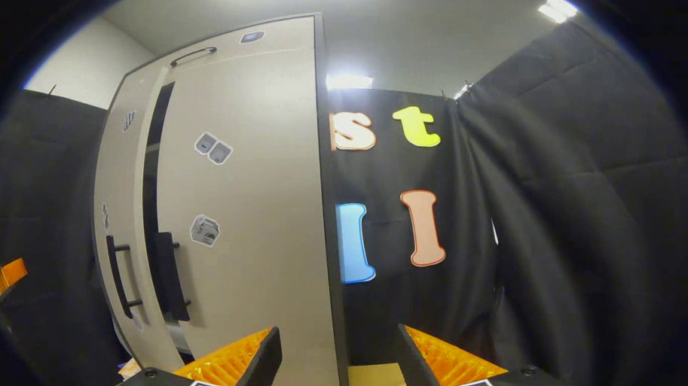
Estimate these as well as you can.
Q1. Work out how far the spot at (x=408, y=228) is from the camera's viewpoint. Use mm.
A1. About 828mm

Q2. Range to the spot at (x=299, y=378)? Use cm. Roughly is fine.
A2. About 27cm

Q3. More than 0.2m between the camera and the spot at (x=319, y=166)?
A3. Yes

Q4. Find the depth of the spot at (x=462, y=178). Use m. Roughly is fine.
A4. About 0.97m

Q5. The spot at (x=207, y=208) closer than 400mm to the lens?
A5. Yes

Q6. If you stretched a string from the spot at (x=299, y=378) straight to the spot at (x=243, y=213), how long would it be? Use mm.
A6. About 312mm

